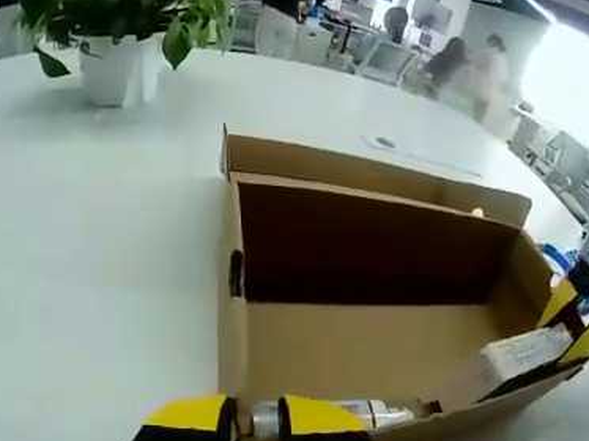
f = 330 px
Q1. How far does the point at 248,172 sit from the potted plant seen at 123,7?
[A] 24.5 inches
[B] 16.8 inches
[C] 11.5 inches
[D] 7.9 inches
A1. C

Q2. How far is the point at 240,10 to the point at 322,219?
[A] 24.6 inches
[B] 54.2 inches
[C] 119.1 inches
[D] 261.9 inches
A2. C

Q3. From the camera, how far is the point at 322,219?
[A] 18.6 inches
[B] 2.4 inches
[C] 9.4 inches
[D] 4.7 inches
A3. C

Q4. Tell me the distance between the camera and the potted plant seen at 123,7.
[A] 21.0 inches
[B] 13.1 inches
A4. B

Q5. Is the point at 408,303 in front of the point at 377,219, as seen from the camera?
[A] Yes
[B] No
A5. B

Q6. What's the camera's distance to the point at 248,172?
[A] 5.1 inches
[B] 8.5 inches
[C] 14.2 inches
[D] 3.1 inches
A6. C

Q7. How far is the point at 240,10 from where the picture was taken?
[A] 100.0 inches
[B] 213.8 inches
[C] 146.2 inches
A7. A

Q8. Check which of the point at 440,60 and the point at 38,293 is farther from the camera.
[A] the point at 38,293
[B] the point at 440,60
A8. B

